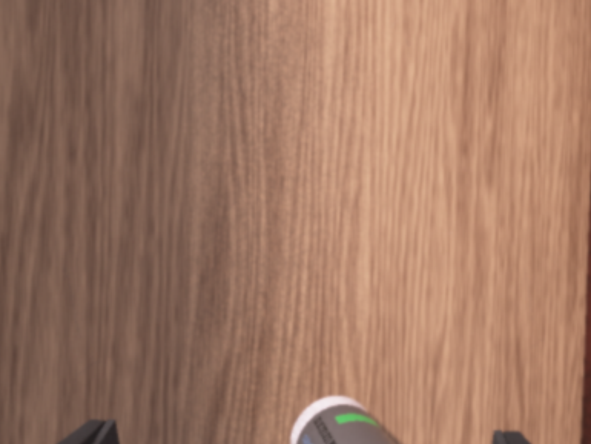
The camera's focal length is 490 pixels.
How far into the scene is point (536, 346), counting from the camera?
Looks like 14.4 in.
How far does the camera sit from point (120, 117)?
About 12.1 in.
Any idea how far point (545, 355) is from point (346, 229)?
roughly 7.7 in
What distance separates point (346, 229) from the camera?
13.2 in.
